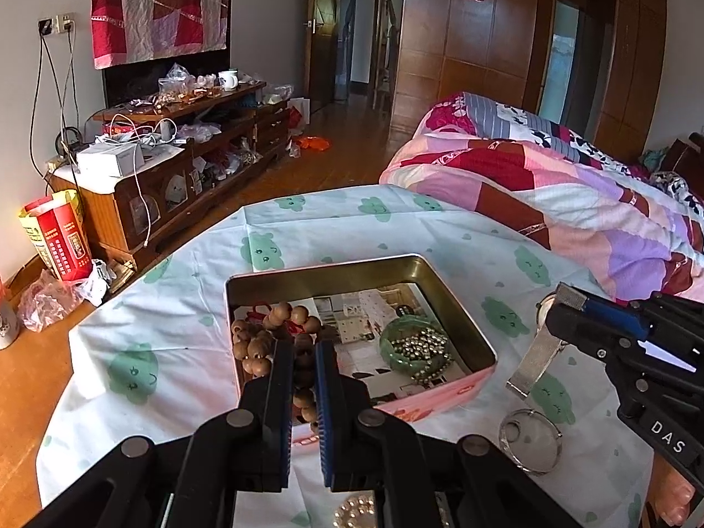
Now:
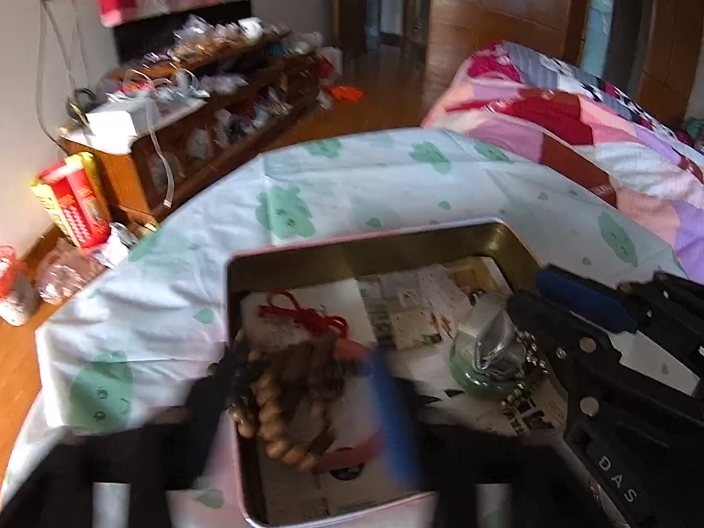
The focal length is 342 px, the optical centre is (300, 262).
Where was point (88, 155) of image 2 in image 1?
[73, 193]
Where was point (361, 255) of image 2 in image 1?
[317, 281]
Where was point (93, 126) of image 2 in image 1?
[81, 165]
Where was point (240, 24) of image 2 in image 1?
[219, 75]
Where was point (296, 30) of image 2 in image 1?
[269, 82]
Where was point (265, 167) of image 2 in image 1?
[246, 217]
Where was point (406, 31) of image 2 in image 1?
[374, 80]
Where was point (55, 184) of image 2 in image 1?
[41, 217]
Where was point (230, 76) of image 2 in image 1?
[207, 125]
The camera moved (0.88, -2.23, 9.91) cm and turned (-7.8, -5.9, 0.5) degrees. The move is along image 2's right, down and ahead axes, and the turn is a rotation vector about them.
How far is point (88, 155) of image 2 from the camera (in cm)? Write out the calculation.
Same point in image 1: (73, 193)
Lens distortion: too large to triangulate
Depth by eye ≈ 100.5 cm
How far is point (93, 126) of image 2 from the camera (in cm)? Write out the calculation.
Same point in image 1: (81, 165)
Lens distortion: too large to triangulate
Depth by eye ≈ 92.2 cm
